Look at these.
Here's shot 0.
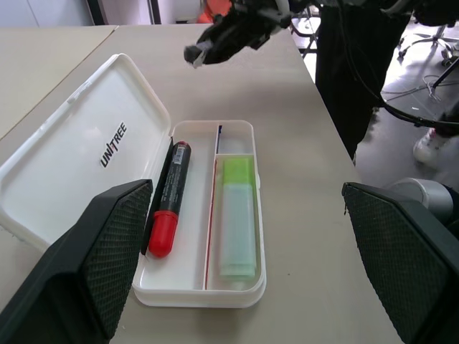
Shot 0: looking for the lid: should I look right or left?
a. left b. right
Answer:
a.
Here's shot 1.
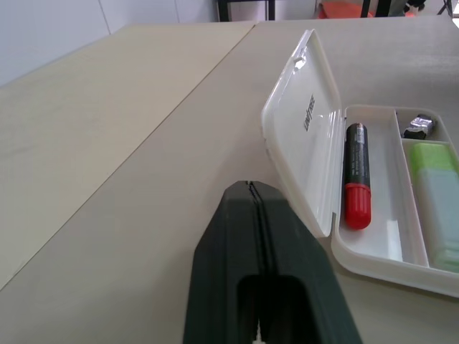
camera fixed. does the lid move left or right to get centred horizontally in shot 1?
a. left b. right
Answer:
a.
